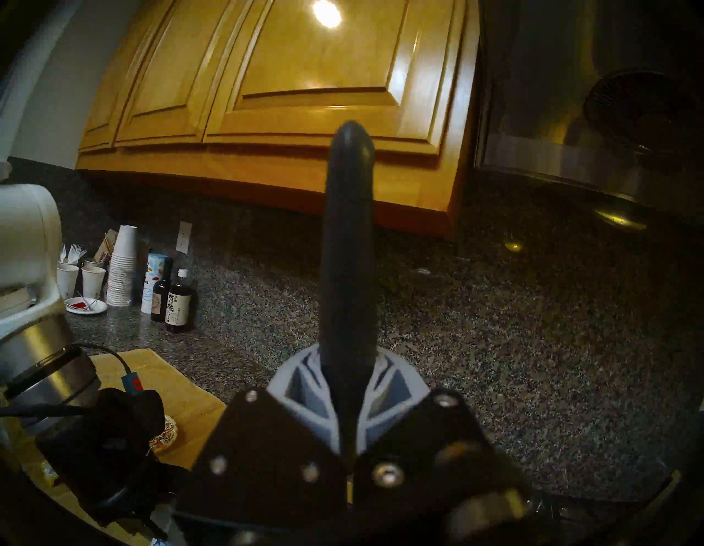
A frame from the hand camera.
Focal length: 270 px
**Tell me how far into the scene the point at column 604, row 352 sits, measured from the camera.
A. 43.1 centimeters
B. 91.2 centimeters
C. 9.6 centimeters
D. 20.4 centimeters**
A. 43.1 centimeters

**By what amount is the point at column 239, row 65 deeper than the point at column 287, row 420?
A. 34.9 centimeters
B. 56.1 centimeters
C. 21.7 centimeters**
A. 34.9 centimeters

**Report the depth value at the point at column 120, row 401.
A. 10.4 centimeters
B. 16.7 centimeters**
B. 16.7 centimeters

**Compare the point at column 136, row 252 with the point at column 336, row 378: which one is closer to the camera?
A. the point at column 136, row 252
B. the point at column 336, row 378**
B. the point at column 336, row 378

